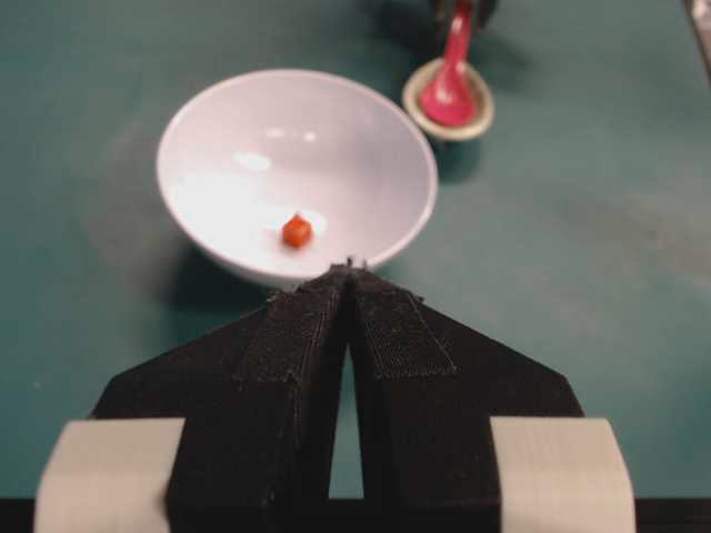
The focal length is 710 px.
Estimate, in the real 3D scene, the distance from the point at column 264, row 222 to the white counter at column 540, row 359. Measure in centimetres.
No white counter in this image.
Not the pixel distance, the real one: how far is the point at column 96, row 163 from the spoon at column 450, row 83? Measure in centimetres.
18
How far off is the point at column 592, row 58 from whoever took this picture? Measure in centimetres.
43
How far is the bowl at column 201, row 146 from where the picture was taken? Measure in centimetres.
30
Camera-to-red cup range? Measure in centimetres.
Red cup not found.
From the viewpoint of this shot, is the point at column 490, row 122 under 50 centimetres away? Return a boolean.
True
